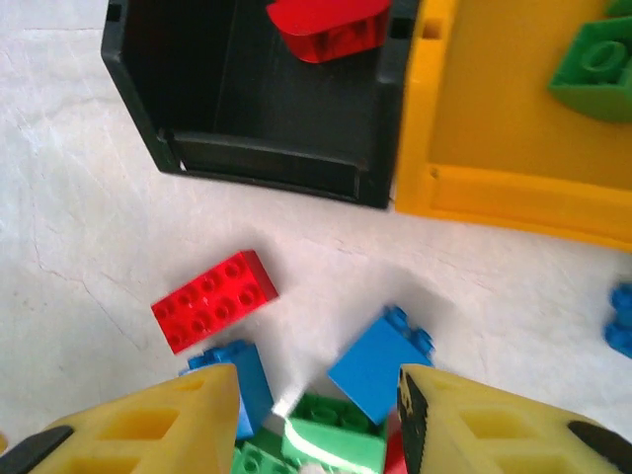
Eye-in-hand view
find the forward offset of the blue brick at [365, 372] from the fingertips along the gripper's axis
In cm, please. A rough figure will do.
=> About 6 centimeters
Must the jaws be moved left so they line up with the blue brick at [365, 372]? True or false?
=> False
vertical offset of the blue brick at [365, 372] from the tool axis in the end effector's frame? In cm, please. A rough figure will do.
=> Down by 6 centimeters
